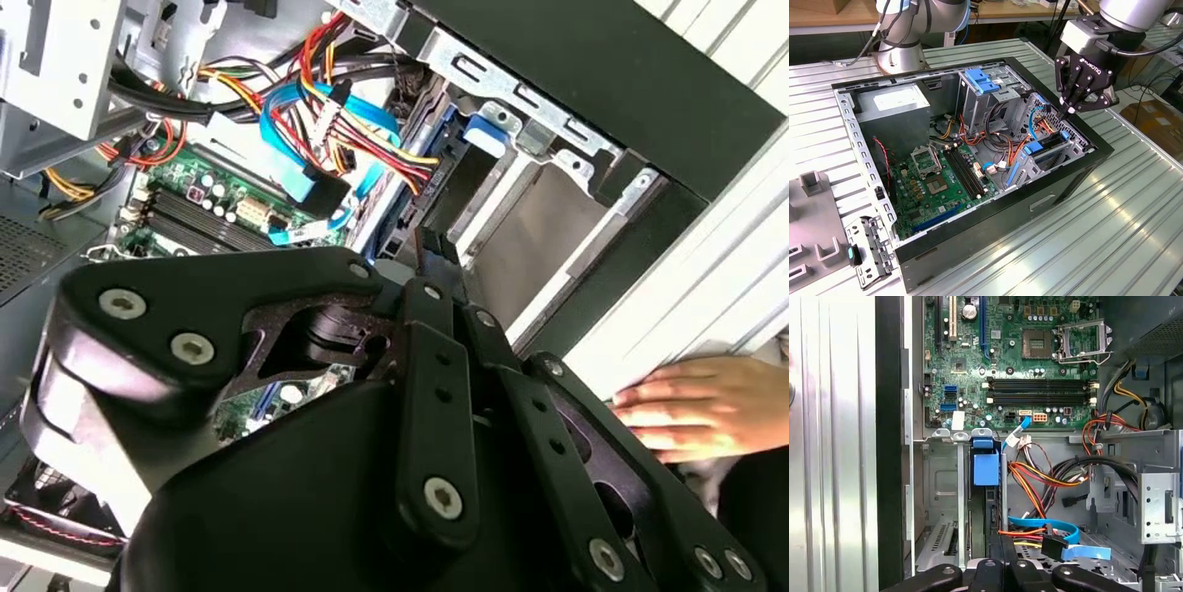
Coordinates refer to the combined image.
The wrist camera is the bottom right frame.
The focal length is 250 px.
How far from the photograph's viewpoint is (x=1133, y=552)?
277mm

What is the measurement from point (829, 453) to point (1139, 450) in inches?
15.89

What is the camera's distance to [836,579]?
0.362m

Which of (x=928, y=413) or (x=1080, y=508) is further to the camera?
(x=1080, y=508)

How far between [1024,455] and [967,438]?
156mm

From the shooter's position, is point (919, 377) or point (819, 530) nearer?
point (919, 377)

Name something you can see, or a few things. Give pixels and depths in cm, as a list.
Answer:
- disk (986, 468): 21.3 cm

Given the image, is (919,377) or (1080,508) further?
(1080,508)

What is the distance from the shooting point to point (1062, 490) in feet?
1.221

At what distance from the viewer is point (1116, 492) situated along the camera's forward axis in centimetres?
36.2

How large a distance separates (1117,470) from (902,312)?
270mm

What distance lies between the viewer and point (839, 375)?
0.365 metres

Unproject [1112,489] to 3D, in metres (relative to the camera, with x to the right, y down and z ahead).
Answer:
(0.160, 0.058, 0.316)

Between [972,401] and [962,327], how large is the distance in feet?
0.344

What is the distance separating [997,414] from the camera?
35.4 cm

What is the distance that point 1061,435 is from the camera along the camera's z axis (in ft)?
1.205

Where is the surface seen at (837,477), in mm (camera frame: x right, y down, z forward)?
(-216, 49, 364)

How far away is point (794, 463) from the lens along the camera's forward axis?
36.1 centimetres
